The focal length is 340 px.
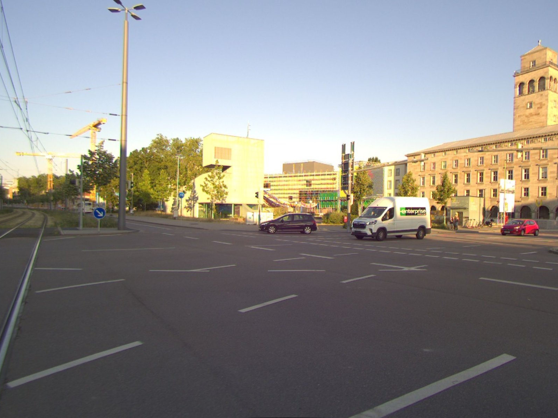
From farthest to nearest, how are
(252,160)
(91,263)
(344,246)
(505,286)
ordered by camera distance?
(252,160)
(344,246)
(91,263)
(505,286)

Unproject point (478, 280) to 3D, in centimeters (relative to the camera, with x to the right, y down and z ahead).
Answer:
(469, 163, 792)

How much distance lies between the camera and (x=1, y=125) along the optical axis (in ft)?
65.5

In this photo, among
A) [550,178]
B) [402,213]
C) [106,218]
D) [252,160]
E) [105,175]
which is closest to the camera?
[402,213]

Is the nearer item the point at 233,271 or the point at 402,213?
the point at 233,271

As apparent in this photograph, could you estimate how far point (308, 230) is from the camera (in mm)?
26011

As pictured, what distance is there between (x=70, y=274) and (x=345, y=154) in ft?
88.4

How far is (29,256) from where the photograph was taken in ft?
33.0

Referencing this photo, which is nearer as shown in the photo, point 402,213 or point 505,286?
point 505,286

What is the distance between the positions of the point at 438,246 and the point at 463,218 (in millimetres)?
34520

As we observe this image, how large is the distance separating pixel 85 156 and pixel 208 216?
17.2m

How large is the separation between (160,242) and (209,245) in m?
2.24

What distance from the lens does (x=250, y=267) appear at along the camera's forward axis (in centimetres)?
894

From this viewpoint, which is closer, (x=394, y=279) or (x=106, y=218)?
(x=394, y=279)

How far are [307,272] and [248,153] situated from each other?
171 ft

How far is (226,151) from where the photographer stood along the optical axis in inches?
2250

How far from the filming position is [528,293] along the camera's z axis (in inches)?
266

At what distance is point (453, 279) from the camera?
26.3 ft

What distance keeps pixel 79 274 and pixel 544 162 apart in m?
94.6

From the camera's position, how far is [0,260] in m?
9.24

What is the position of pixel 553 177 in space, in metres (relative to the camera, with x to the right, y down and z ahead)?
(60.92, -6.74, 74.51)

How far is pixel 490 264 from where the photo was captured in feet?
34.6

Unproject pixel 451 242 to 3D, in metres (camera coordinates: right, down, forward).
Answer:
(9.62, 1.82, 18.82)
